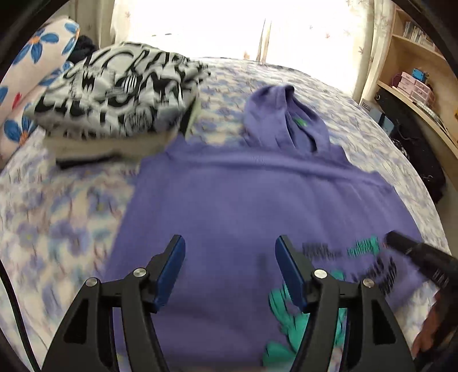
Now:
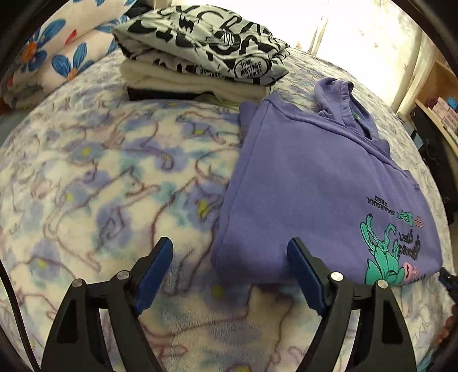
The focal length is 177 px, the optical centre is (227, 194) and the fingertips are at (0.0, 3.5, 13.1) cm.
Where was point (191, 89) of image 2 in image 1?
[101, 153]
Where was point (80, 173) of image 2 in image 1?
[28, 258]
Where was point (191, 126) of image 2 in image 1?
[96, 202]
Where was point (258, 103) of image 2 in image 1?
[155, 157]
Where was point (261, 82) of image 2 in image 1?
[157, 130]
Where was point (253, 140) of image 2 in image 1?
[138, 209]
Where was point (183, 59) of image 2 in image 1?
[83, 127]
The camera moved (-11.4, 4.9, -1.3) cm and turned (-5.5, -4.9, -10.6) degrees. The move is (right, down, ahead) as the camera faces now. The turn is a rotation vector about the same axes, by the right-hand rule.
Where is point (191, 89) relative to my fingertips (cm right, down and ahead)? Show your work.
Same point in image 1: (101, 153)
Lens distortion: too large to triangulate
Estimated depth ≈ 25.3 cm
Right of the camera ≈ -6.1 cm
Down from the camera ≈ -17.4 cm
Offset = (right, down, depth) - fingertips = (-6.1, -17.4, 25.3) - (0.0, 3.5, 13.1) = (-6.1, -20.9, 12.2) cm
Would closing now pinch that exact spot? no
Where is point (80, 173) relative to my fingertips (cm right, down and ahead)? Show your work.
Same point in image 1: (28, 258)
Lens distortion: too large to triangulate
Estimated depth ≈ 15.0 cm
Right of the camera ≈ -16.9 cm
Down from the camera ≈ -2.3 cm
Offset = (right, down, depth) - fingertips = (-16.9, -2.3, 15.0) - (0.0, 3.5, 13.1) = (-16.9, -5.8, 1.9) cm
Would closing now pinch that exact spot? no
